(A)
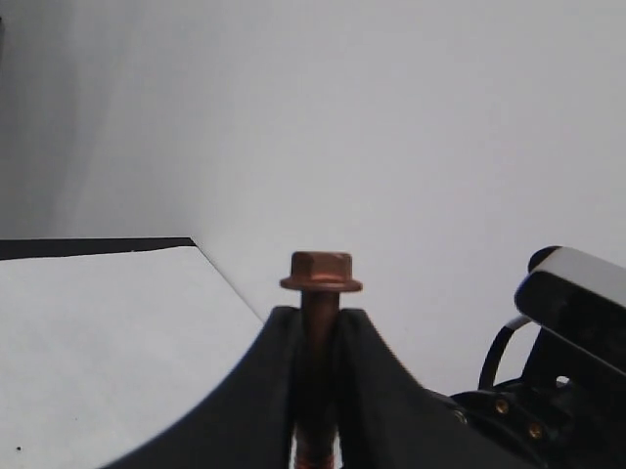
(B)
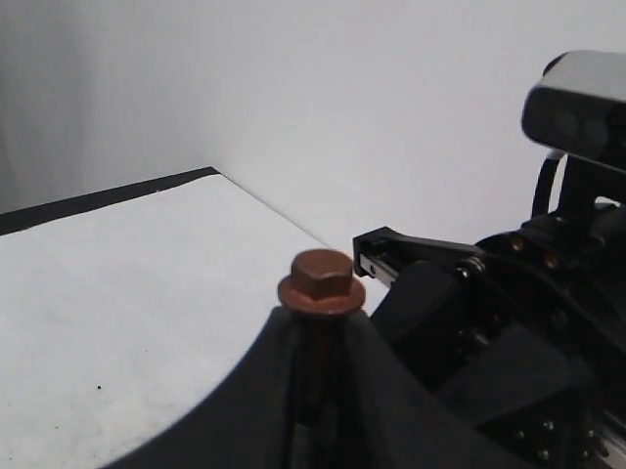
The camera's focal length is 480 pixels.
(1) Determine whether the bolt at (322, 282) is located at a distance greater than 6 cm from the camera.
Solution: yes
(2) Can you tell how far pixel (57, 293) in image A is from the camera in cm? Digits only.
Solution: 58.8
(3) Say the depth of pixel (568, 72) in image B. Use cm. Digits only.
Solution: 14.3
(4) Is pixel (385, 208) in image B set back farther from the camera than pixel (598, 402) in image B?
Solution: yes
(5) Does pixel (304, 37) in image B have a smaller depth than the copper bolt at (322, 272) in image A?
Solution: no
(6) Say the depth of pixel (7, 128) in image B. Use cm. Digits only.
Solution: 115.1
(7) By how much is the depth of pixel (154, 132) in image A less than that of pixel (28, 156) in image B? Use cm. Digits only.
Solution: 20.8
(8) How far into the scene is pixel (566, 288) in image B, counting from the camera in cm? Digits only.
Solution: 14.0
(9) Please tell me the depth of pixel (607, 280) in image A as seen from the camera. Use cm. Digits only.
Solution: 16.5
